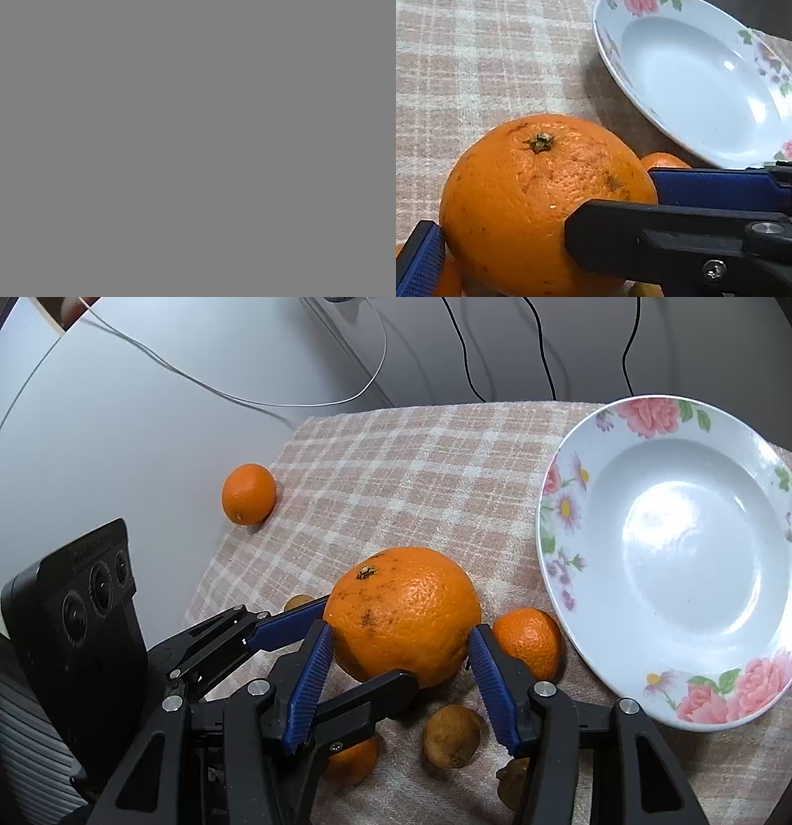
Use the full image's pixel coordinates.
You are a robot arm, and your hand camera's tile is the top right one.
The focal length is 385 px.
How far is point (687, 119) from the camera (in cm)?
22.5
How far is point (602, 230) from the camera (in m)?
0.087
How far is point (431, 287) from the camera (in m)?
0.097
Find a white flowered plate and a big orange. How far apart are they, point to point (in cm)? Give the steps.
White flowered plate: pixel (706, 81), depth ~ 25.8 cm
Big orange: pixel (544, 209), depth ~ 10.0 cm
Offset across the image ~ 12.7 cm
Depth offset = 25.8 - 10.0 = 15.8 cm
Total distance = sqrt(offset across the image**2 + depth offset**2) = sqrt(12.7**2 + 15.8**2) = 20.3 cm
